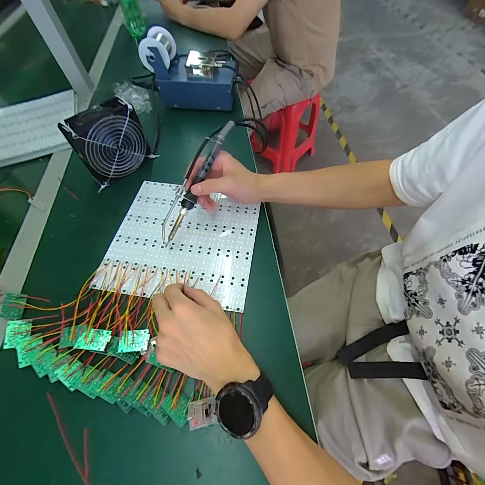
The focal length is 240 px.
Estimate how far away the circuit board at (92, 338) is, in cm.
30.3
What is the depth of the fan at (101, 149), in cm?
44.6
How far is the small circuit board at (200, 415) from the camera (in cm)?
26.7
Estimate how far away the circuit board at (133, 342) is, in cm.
31.0
